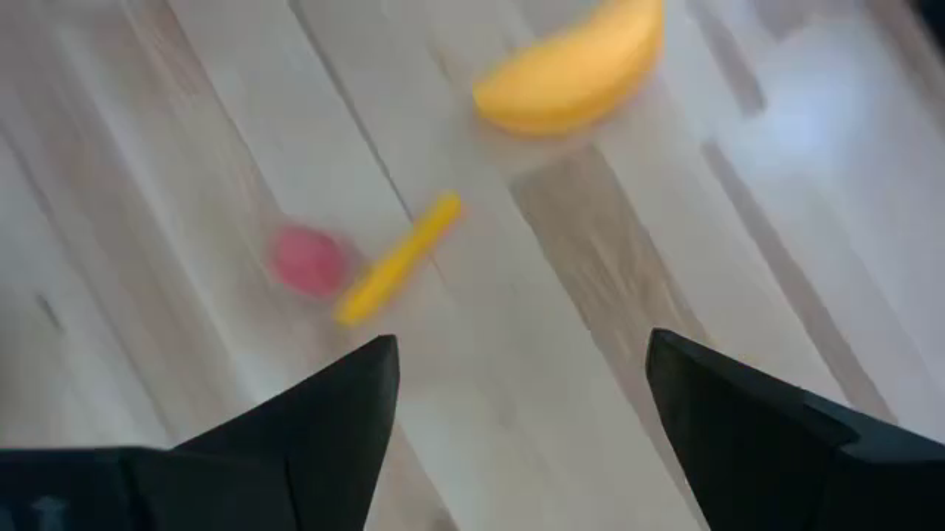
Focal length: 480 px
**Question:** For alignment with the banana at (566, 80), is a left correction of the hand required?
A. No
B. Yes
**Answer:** A.

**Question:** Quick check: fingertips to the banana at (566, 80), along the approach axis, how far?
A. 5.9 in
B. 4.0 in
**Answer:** B.

